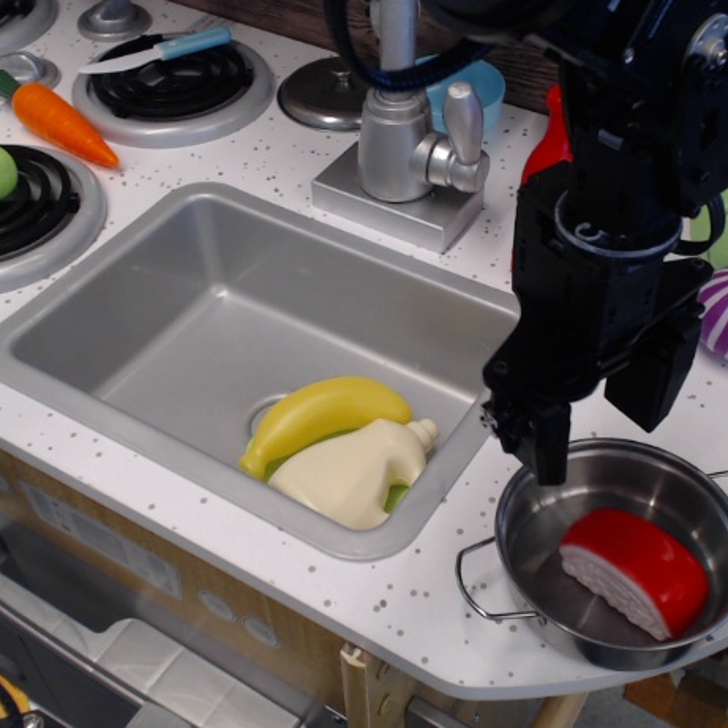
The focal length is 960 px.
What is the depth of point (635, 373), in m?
0.38
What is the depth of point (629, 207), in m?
0.28
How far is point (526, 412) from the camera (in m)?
0.33
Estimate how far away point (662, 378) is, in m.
0.36
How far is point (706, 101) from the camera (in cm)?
25.7
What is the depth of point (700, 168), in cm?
27.6
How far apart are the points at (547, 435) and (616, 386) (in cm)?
7.2
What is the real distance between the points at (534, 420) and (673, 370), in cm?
6.6
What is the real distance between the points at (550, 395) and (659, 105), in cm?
10.2
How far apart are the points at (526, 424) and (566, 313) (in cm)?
4.1
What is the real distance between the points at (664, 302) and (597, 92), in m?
0.08
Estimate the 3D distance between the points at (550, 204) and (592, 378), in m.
0.07
